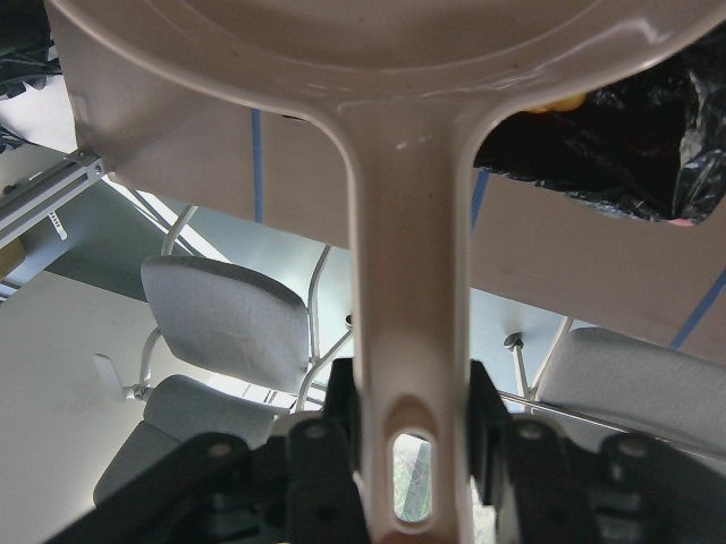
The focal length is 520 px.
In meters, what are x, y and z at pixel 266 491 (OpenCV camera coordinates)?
(-0.019, 0.042, 0.100)

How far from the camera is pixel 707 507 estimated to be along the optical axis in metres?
0.086

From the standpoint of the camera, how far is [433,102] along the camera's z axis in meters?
0.126

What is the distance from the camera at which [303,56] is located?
0.157 m

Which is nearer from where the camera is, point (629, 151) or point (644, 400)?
point (629, 151)

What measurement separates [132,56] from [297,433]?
3.66 inches

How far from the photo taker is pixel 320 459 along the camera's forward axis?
0.311ft

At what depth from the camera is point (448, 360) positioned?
5.09 inches

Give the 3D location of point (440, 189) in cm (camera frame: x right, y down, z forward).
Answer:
(1.7, -1.9, 12.5)

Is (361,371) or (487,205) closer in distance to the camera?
(361,371)

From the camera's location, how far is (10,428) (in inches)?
63.40

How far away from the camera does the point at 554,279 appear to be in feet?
1.711

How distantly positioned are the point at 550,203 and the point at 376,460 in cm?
39.9

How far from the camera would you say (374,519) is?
0.137 metres

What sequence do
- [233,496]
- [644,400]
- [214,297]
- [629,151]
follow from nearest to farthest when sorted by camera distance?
[233,496]
[629,151]
[644,400]
[214,297]

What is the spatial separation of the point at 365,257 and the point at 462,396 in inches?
1.65

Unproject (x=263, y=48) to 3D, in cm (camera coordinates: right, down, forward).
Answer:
(-3.1, -6.7, 15.7)

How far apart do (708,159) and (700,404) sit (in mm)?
771

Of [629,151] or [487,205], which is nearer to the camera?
[629,151]

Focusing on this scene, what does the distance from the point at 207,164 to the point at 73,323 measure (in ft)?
5.331

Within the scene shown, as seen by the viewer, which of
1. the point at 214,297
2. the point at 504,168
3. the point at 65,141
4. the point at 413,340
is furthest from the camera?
the point at 214,297

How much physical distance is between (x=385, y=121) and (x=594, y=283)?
17.50 inches

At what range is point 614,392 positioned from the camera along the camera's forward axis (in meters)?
0.958
